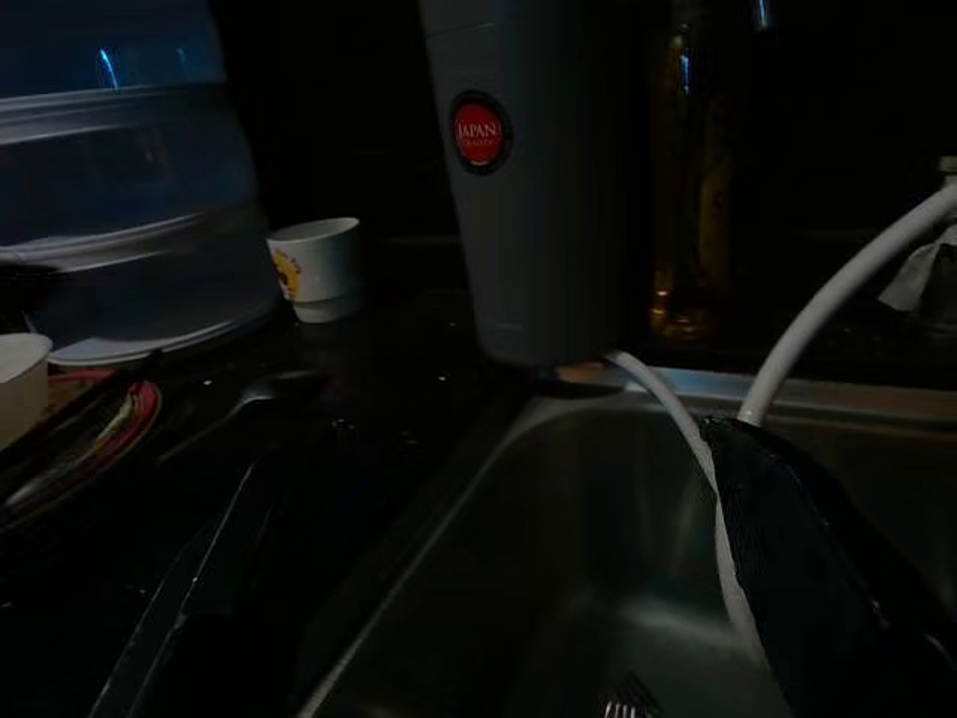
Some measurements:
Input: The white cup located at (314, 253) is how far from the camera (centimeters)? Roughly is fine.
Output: 54cm
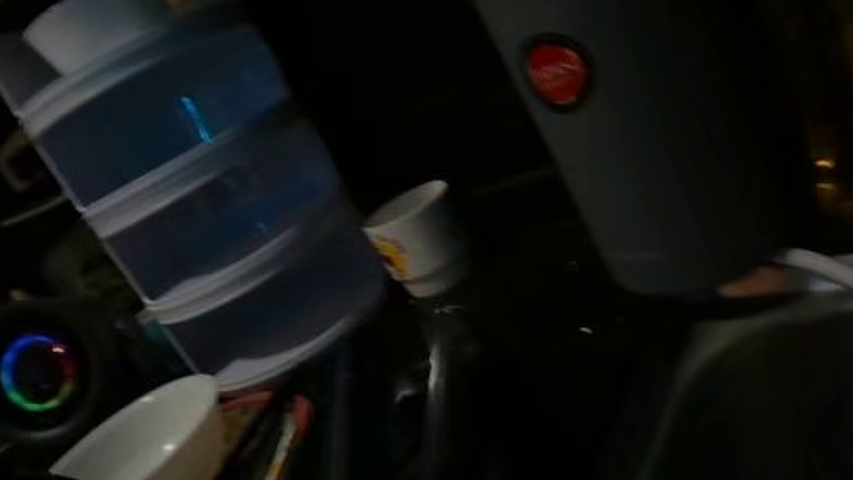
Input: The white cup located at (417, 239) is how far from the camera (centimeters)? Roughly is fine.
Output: 58cm
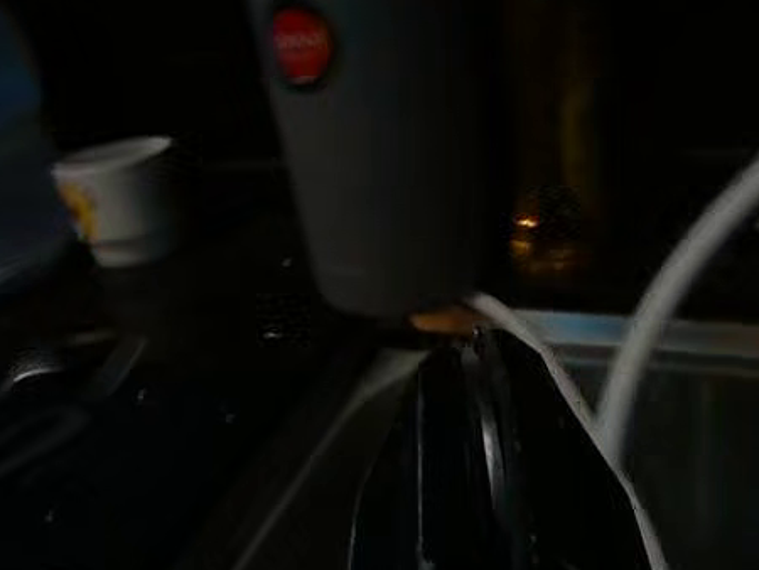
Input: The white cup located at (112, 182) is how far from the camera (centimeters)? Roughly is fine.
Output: 49cm
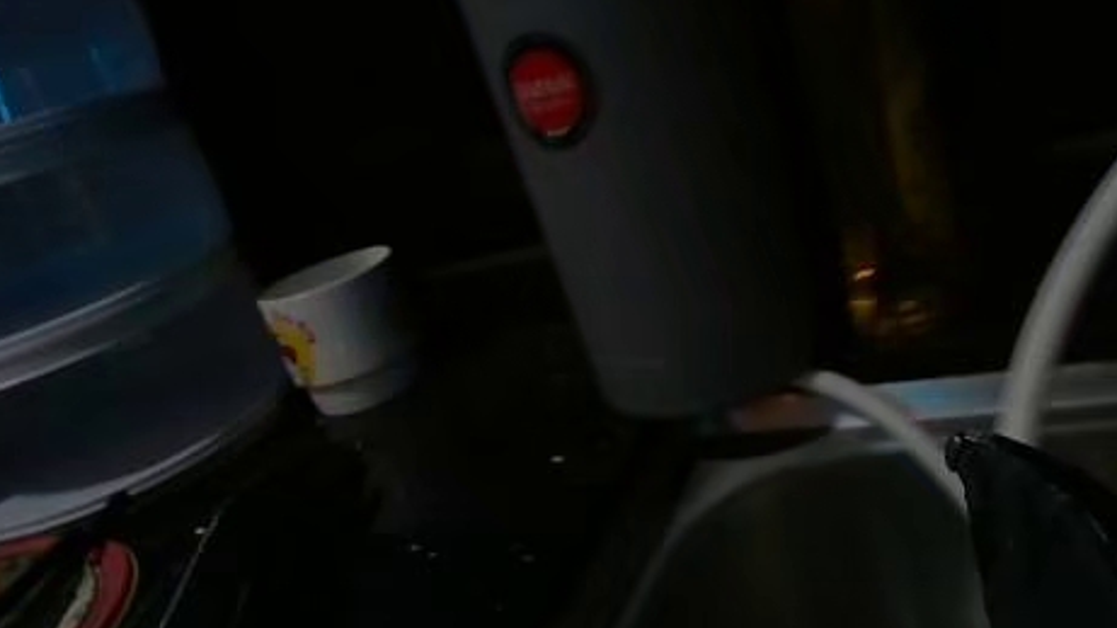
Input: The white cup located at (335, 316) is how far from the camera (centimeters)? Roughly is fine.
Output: 57cm
